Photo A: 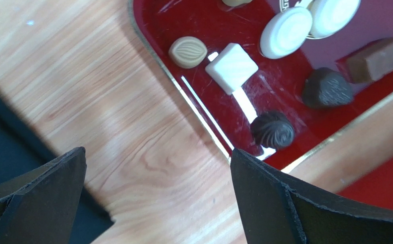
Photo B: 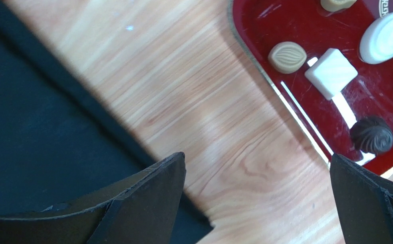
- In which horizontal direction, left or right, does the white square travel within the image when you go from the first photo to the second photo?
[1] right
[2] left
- 1
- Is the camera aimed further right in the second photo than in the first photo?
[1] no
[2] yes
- 1
